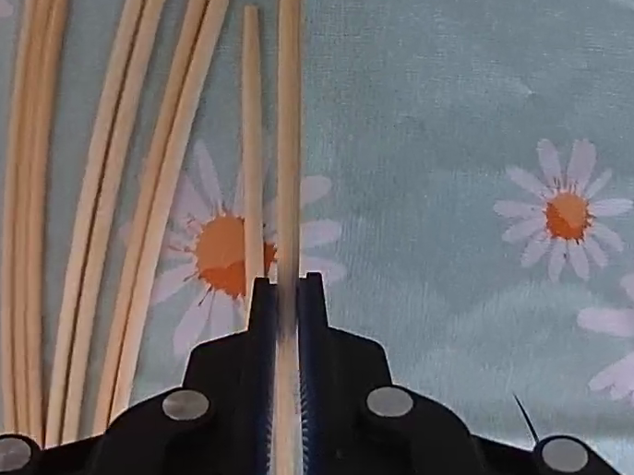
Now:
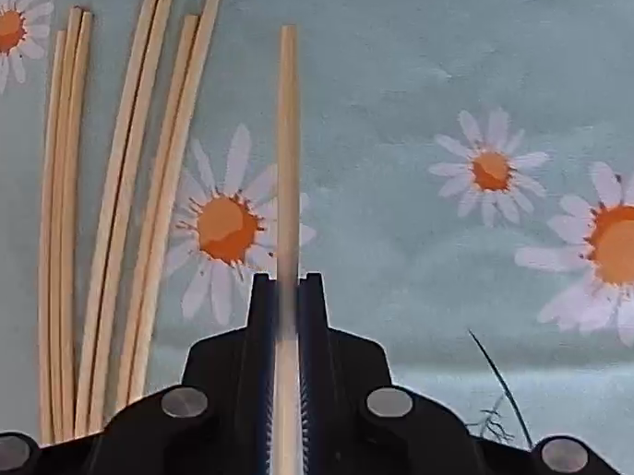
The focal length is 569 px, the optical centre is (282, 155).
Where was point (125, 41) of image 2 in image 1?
[113, 2]
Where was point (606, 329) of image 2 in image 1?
out of view
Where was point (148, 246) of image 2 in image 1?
[133, 268]
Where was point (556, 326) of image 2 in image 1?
[607, 395]
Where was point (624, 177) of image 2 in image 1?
out of view
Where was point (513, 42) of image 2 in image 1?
[611, 60]
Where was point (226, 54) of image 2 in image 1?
[246, 33]
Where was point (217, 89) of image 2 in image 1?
[231, 76]
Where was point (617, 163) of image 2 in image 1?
out of view
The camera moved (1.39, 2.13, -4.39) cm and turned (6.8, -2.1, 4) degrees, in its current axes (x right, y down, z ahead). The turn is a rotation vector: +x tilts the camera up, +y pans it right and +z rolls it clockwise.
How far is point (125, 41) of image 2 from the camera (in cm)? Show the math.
In image 1: (113, 2)
Lens distortion: too large to triangulate
Estimated depth ≈ 21.0 cm
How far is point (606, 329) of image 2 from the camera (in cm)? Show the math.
In image 1: out of view, so can't triangulate
Estimated depth ≈ 16.0 cm
